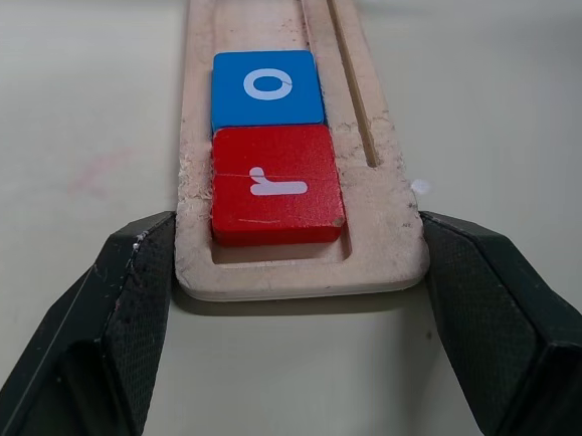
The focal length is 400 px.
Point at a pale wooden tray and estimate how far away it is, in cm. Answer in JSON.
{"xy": [265, 1], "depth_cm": 14.8}
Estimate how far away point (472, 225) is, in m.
0.09
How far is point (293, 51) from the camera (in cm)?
12.3
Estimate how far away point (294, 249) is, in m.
0.09
